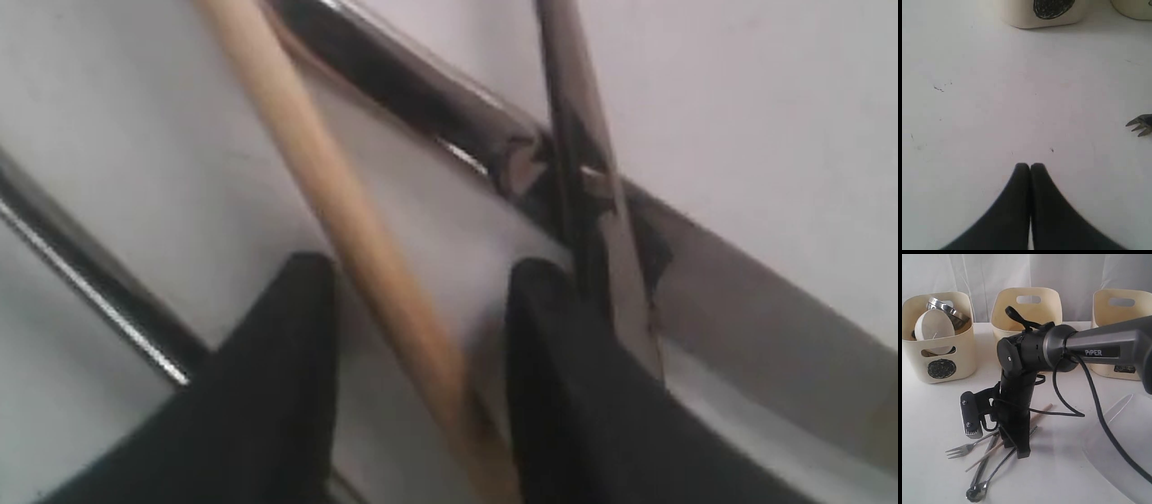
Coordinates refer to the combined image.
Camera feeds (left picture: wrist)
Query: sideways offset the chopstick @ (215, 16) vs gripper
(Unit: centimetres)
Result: 2.6 cm left
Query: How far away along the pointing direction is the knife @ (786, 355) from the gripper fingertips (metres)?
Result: about 0.006 m
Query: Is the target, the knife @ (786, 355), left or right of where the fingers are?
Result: right
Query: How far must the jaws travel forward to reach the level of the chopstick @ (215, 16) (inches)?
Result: about 0.4 in
